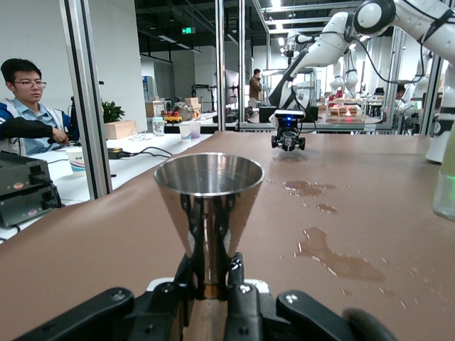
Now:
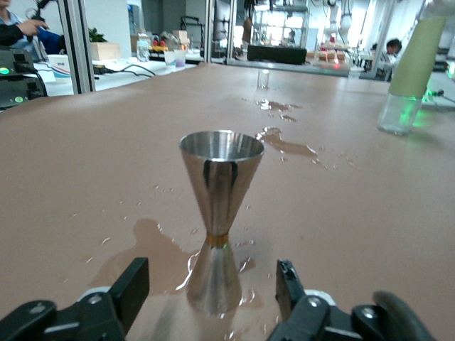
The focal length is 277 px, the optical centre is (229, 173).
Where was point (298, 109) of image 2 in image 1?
[333, 191]
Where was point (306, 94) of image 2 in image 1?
[333, 165]
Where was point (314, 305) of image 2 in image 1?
on the gripper
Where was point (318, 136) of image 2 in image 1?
[370, 237]
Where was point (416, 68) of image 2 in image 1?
out of view
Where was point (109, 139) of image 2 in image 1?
[127, 274]
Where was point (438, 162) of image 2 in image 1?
out of view
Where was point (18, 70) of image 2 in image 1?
[33, 182]
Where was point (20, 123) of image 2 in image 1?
[29, 255]
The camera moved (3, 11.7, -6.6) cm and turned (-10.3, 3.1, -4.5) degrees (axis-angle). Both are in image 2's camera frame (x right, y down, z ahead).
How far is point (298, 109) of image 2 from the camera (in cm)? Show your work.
Same point in image 1: (333, 191)
Lens distortion: small
Without the rotation = (333, 191) rotated by (10.3, -3.1, 4.5) degrees = (317, 149)
Parallax in y = 149 - 109 = 40 px
Pixels from centre = 149 - 173 = -24 px
Depth = (focal length * move down - pixels from centre * move ahead) / parallax = (277 * 11.7 - (-24) * (-6.6)) / 40 = (3240.9 - 158.4) / 40 = 3082.5 / 40 = 77.1 cm
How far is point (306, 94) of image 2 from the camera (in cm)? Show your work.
Same point in image 1: (333, 165)
Lens distortion: small
Without the rotation = (333, 165) rotated by (10.3, -3.1, 4.5) degrees = (320, 123)
Parallax in y = 123 - 94 = 29 px
Pixels from centre = 123 - 173 = -50 px
Depth = (focal length * move down - pixels from centre * move ahead) / parallax = (277 * 11.7 - (-50) * (-6.6)) / 29 = (3240.9 - 330) / 29 = 2910.9 / 29 = 100.4 cm
